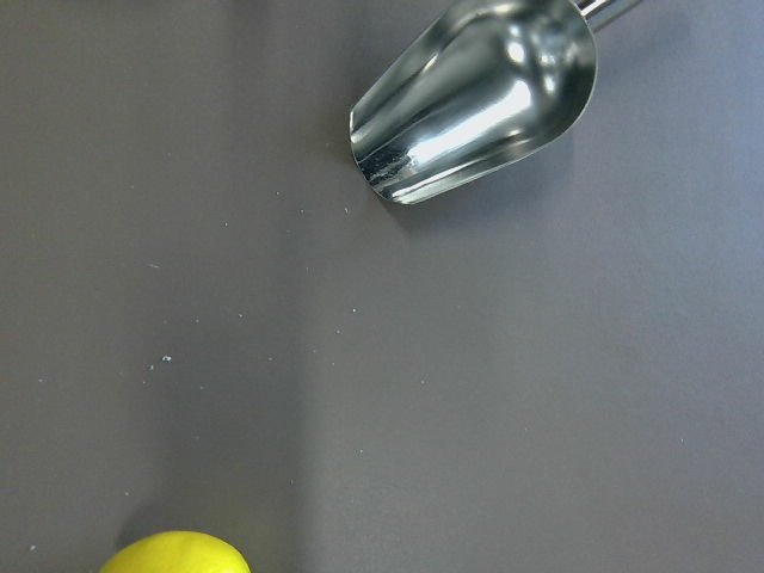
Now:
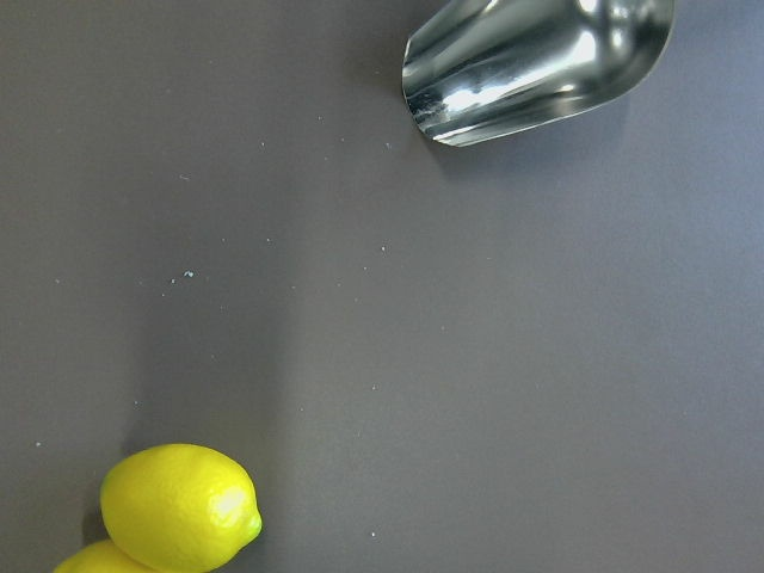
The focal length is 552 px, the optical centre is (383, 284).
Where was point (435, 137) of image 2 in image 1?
[390, 197]
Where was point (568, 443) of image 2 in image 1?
[567, 485]
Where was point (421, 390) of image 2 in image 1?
[410, 448]
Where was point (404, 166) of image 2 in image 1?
[364, 228]
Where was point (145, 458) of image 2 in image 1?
[134, 552]
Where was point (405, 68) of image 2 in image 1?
[353, 135]
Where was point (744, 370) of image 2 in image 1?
[734, 388]
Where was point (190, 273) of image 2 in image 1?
[168, 358]
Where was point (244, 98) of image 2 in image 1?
[203, 183]
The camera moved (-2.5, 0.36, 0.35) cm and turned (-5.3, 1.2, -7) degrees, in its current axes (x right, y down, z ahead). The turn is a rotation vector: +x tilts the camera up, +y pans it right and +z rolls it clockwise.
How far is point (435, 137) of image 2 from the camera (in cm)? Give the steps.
Match in image 1: (390, 197)
Lens distortion: small
Without the rotation = (390, 197) rotated by (5.3, -1.2, 7) degrees = (392, 145)
Shift in x = 392 - 435 = -43 px
Pixels from centre = 392 - 383 = 9 px
Depth = (focal length × move right - pixels from centre × move ahead) / shift = (552 × (-2.5) - 9 × 0.35) / (-43) = (-1380 - 3.15) / (-43) = -1383.15 / (-43) = 32.2 cm
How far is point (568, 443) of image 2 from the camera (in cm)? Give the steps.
Match in image 1: (567, 485)
Lens distortion: small
Without the rotation = (567, 485) rotated by (5.3, -1.2, 7) degrees = (527, 447)
Shift in x = 527 - 568 = -41 px
Pixels from centre = 527 - 383 = 144 px
Depth = (focal length × move right - pixels from centre × move ahead) / shift = (552 × (-2.5) - 144 × 0.35) / (-41) = (-1380 - 50.4) / (-41) = -1430.4 / (-41) = 34.9 cm
